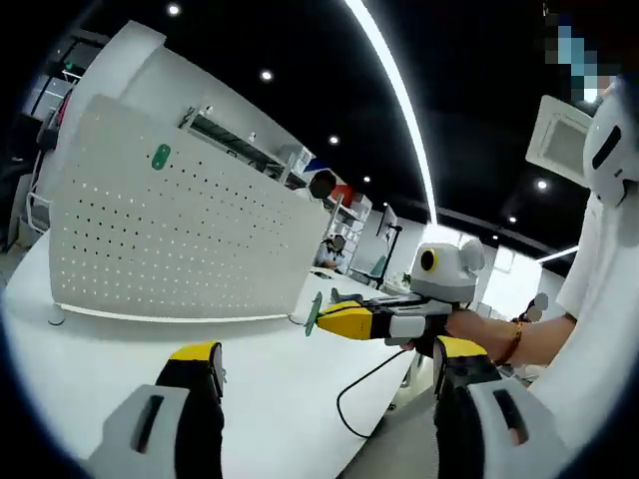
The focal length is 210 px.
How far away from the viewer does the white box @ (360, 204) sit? about 5.226 m
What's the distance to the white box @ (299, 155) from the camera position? about 2.926 m
